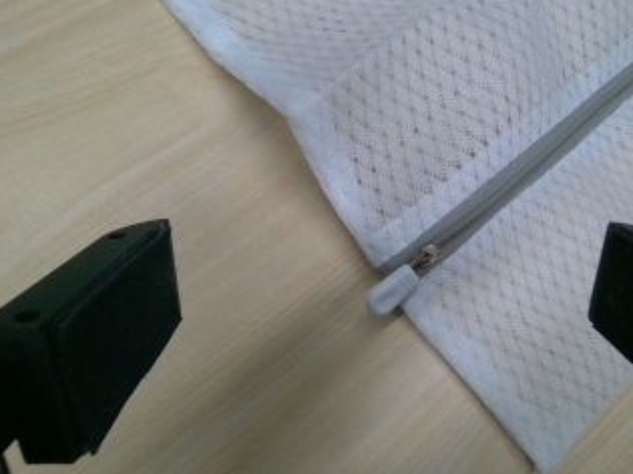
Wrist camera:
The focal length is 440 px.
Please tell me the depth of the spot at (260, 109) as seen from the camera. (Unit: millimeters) The camera is 170 millimeters from the spot at (260, 109).
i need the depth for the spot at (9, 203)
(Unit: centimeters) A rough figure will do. Roughly 15 centimeters.
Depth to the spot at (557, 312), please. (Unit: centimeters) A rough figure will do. Estimated at 16 centimeters.
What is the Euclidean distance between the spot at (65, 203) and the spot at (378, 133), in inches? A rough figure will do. Best guess: 4 inches.
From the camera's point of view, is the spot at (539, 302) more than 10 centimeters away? yep
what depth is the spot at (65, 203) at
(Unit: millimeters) Around 156 millimeters.
